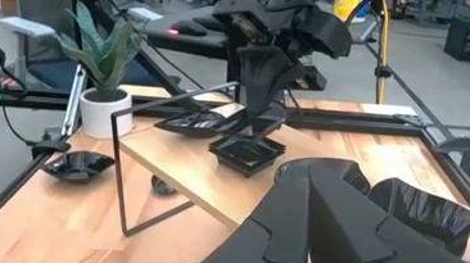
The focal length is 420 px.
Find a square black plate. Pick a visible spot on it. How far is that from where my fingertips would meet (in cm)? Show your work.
Where the fingertips would meet: pixel (309, 181), depth ≈ 10.9 cm
Square black plate: pixel (248, 154), depth ≈ 45.1 cm
Forward = object depth - fingertip depth = 45.1 - 10.9 = 34.2 cm
Right of the fingertips ≈ -3.3 cm
Down from the fingertips ≈ 2.9 cm
Straight-line distance = sqrt(forward^2 + right^2 + down^2) = sqrt(34.2^2 + (-3.3)^2 + 2.9^2) = 34.5 cm
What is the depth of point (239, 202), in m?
0.40
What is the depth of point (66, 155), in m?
0.68
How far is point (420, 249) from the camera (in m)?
0.06
